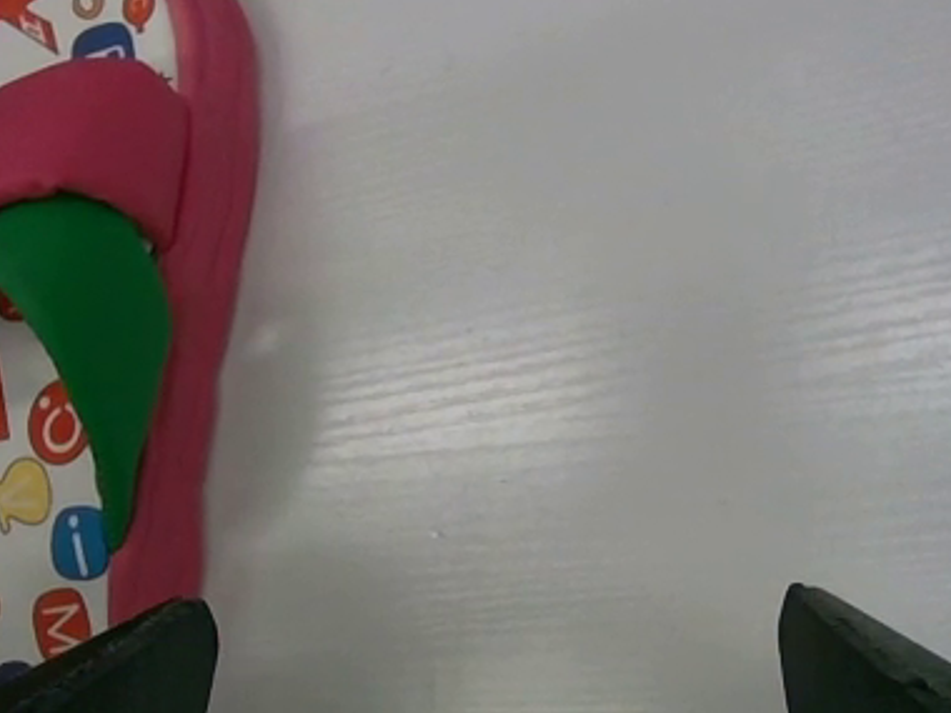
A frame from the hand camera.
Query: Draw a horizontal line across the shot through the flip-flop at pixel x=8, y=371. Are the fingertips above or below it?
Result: Below.
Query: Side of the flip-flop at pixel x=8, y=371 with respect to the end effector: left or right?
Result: Left.
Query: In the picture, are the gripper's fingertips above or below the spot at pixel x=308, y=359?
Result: Below.
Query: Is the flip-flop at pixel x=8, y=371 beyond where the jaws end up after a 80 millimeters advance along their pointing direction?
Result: Yes.
